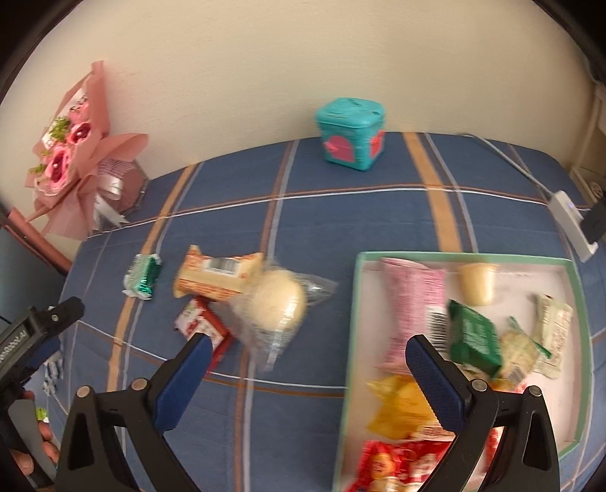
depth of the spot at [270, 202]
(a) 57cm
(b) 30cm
(b) 30cm
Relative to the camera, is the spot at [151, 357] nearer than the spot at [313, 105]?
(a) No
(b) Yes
(b) Yes
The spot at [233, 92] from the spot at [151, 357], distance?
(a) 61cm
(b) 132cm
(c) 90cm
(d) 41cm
(d) 41cm
